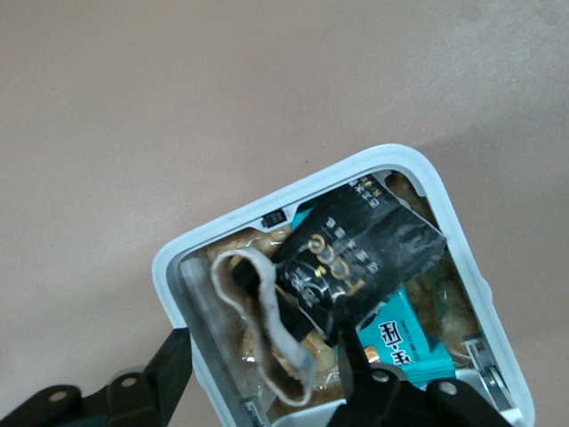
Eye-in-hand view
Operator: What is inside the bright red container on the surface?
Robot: The container is actually white or pale blue, and it holds packaged items and a pale looped strip.
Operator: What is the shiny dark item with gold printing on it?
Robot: It is a black plastic wrapper or packet.
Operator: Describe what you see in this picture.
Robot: An open plastic container with rounded corners sits on a plain beige surface, filled with what look like packaged snacks. A curled strip of pale material lies on top of the contents. Two black gripper fingers reach in from the bottom of the view.
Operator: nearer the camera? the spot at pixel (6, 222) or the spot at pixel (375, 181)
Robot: the spot at pixel (375, 181)
